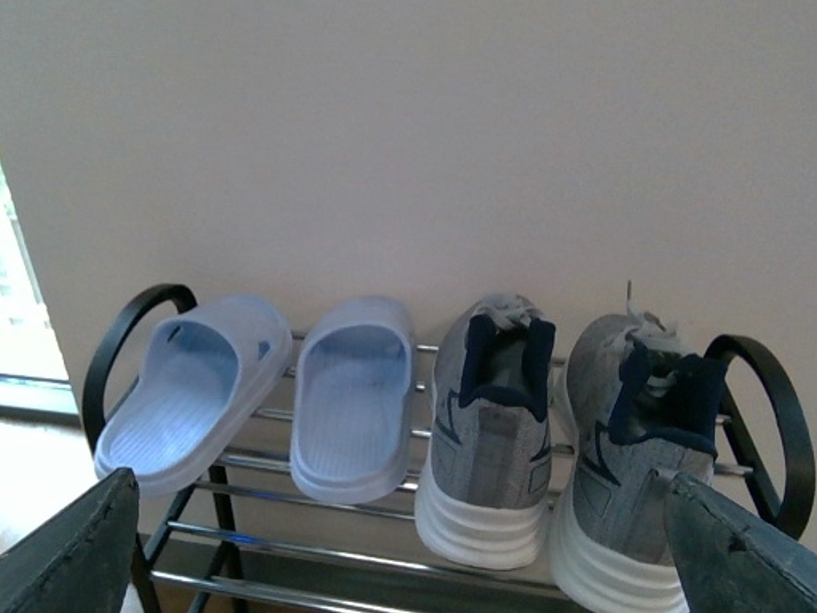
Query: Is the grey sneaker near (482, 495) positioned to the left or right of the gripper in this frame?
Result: right
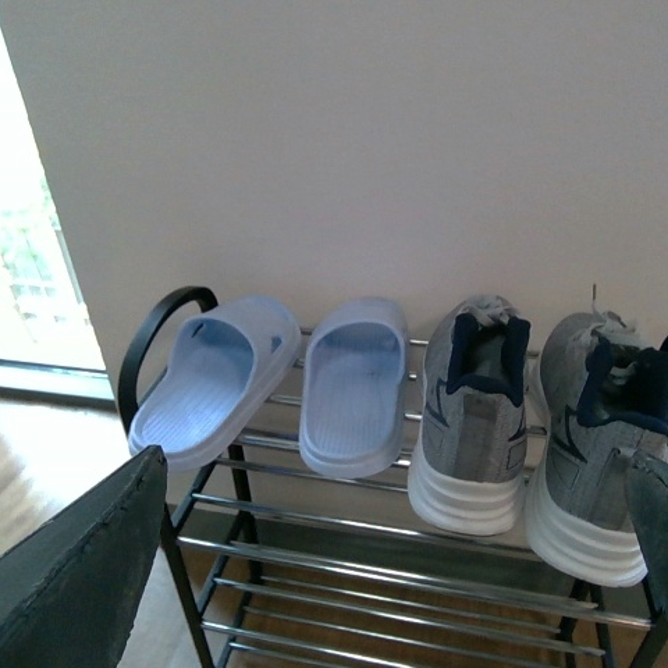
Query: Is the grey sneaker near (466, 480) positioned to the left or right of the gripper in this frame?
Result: right
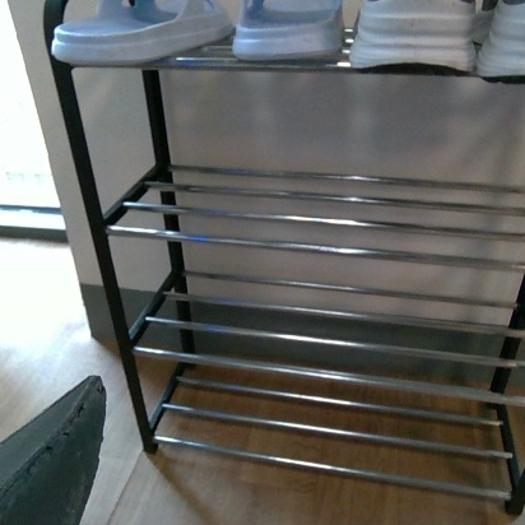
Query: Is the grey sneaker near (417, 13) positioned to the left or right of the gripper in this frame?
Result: right
